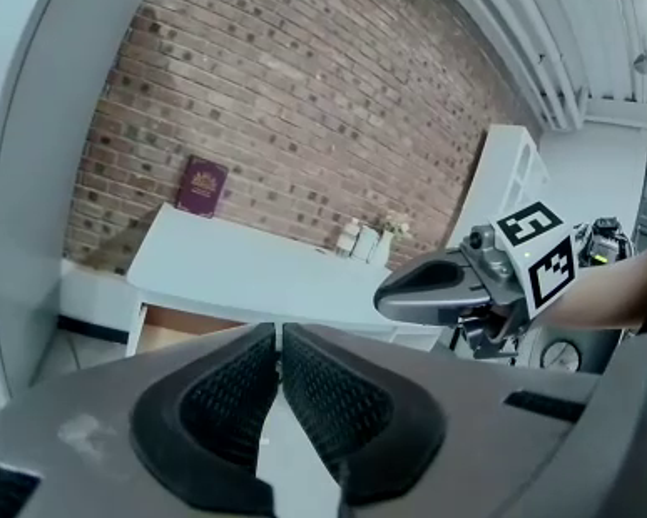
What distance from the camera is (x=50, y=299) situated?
0.659 meters

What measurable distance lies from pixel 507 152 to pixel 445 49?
796mm

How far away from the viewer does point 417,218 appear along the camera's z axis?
63.88 inches

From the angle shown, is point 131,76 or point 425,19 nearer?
point 131,76

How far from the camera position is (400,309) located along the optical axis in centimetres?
25.4

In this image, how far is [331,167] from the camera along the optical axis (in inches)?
45.96

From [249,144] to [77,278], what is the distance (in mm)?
956

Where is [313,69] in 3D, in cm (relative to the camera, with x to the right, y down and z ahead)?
(-1.4, -81.8, 91.1)

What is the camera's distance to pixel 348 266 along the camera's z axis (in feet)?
4.021

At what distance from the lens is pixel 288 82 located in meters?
0.889

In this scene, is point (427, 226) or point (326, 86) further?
point (427, 226)

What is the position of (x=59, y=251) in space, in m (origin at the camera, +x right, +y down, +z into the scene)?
(-0.973, 0.027, 0.648)

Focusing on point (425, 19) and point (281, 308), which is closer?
point (281, 308)

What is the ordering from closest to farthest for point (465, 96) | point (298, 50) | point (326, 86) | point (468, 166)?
point (298, 50), point (326, 86), point (465, 96), point (468, 166)

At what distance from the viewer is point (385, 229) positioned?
4.556 ft

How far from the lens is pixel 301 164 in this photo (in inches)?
42.80

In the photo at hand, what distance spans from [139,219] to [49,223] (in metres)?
0.361

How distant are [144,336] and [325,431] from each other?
26.76 inches

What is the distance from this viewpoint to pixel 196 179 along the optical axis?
852 millimetres

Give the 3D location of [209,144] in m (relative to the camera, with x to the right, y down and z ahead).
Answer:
(-0.441, -0.444, 0.855)

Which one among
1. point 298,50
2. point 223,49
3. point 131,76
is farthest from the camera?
point 298,50

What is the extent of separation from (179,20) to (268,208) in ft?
2.868

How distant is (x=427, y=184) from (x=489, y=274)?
148.2cm
